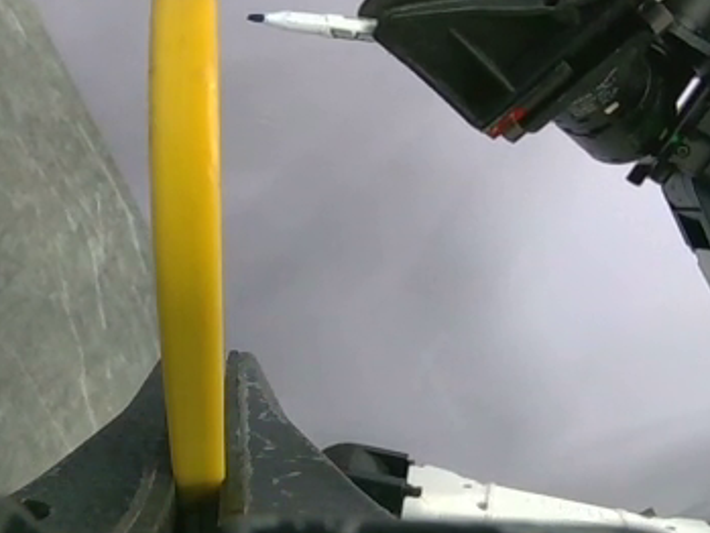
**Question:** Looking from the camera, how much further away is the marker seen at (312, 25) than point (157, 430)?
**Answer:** 0.243 m

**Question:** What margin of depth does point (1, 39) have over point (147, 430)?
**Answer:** 0.516 m

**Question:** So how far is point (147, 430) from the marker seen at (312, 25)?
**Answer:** 0.273 m

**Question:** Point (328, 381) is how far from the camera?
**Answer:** 0.809 m

